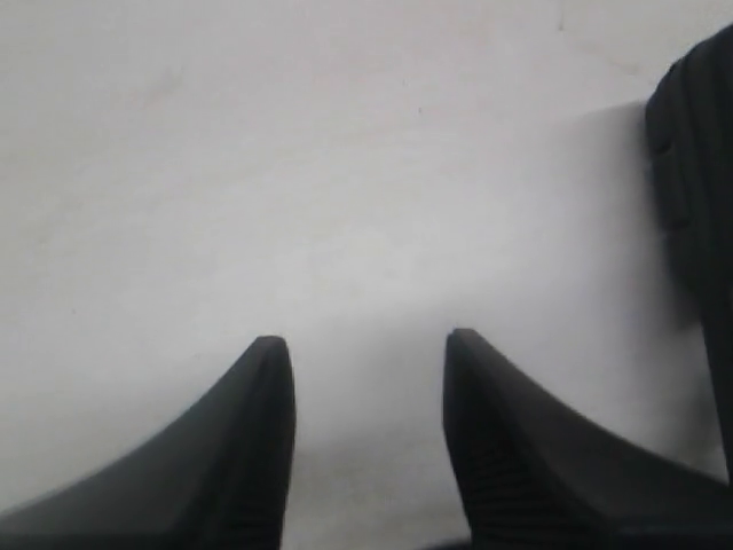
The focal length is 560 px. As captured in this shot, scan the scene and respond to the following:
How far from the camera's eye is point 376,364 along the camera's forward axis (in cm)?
21.3

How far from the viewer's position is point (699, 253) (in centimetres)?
18.6

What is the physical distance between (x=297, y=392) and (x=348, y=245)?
0.059m

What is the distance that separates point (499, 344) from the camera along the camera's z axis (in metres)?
0.210

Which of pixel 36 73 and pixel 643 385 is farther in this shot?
pixel 36 73

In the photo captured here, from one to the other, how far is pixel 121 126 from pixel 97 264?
6.0 cm

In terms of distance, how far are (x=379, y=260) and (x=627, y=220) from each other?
0.095 m

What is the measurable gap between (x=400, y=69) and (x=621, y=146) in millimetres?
93

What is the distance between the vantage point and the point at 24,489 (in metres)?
0.216

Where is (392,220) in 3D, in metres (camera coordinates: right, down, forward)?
(0.011, -0.011, 0.223)

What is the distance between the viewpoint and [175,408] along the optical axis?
0.217 m

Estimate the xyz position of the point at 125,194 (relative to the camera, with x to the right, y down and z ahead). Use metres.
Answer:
(-0.099, -0.023, 0.236)

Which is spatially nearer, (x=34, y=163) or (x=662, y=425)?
(x=662, y=425)

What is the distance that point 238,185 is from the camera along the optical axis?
0.233 meters

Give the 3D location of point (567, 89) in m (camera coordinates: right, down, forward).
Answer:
(0.081, -0.064, 0.228)

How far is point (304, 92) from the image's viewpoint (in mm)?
238

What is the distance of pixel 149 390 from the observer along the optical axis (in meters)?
0.219

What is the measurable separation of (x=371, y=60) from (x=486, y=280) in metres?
0.104

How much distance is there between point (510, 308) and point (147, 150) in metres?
0.162

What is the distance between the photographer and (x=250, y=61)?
9.60 inches
